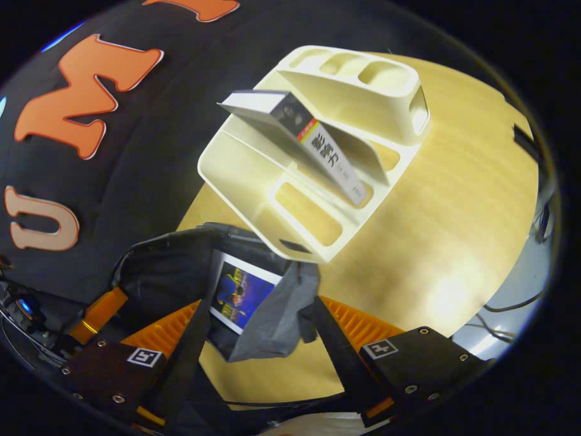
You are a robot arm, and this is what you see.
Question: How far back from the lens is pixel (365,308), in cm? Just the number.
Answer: 25.9

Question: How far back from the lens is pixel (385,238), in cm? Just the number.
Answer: 27.4

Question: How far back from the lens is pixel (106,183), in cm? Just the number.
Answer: 37.3

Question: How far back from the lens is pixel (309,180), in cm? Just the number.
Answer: 37.9

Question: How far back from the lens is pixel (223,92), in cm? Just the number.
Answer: 44.7

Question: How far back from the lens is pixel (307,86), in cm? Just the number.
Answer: 28.5

